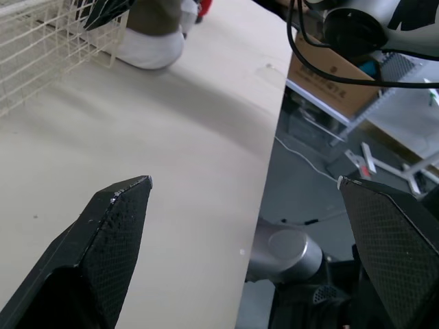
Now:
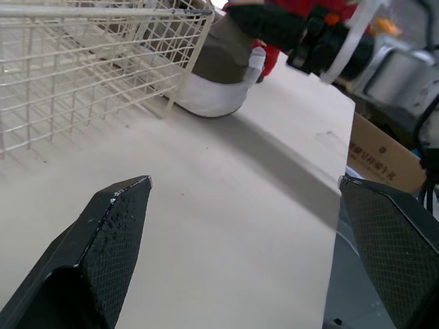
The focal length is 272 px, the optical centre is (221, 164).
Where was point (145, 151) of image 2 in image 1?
[99, 109]
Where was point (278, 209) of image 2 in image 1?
[219, 142]
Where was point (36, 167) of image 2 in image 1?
[7, 137]
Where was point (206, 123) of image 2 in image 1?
[151, 74]
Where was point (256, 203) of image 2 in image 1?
[200, 140]
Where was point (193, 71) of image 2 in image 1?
[127, 26]
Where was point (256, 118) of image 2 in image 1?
[198, 61]
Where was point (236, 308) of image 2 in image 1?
[189, 217]
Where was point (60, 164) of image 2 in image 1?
[27, 131]
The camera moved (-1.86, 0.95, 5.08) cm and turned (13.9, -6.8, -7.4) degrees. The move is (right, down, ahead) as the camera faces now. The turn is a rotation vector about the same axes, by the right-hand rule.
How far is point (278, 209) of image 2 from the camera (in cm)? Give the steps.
Same point in image 1: (219, 142)
Lens distortion: small
Without the rotation = (219, 142) rotated by (-13.9, 6.8, 7.4) degrees = (250, 210)
Parallax in x = 250 - 278 = -28 px
Pixels from centre = 250 - 221 = 29 px
Depth = (focal length * move right - pixels from centre * move ahead) / parallax = (272 * (-1.86) - 29 * 5.08) / (-28) = (-505.92 - 147.32) / (-28) = -653.24 / (-28) = 23.3 cm
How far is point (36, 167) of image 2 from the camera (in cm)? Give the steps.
Same point in image 1: (7, 137)
Lens distortion: too large to triangulate
Depth: about 16.5 cm
